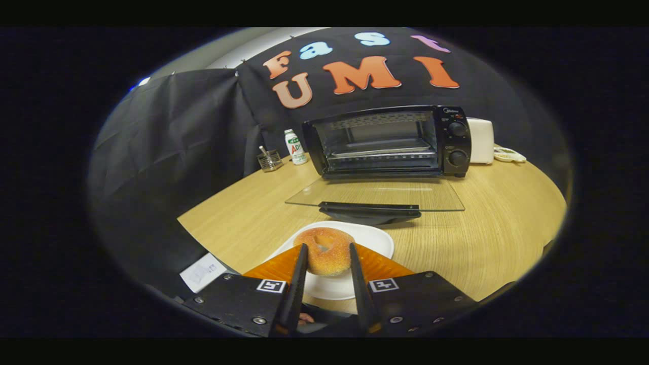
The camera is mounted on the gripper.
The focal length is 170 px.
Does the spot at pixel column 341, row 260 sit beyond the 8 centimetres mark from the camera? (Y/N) Y
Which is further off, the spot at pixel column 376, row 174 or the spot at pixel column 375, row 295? the spot at pixel column 376, row 174
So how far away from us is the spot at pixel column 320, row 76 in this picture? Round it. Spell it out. seventy-seven centimetres
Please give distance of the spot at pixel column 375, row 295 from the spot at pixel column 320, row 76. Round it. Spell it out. one hundred ten centimetres
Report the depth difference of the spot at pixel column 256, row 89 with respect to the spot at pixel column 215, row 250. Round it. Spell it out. sixty-nine centimetres
